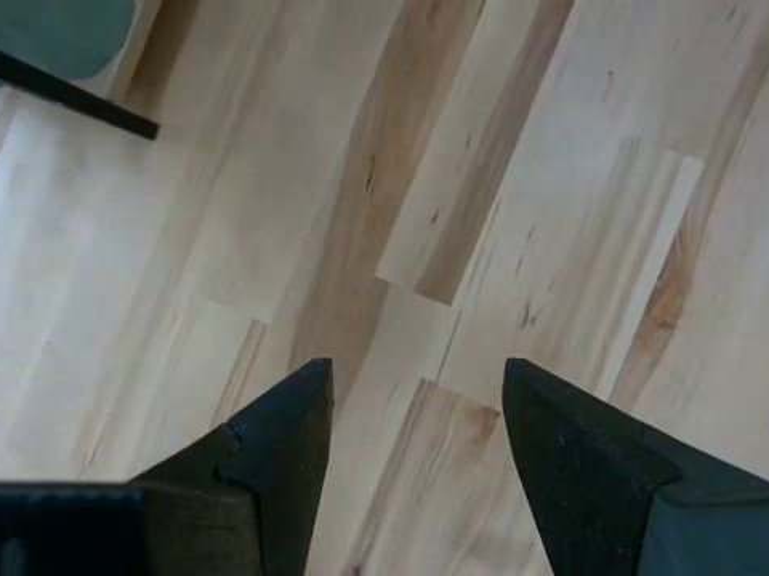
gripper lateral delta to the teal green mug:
left 15.7 cm
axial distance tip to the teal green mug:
16.8 cm
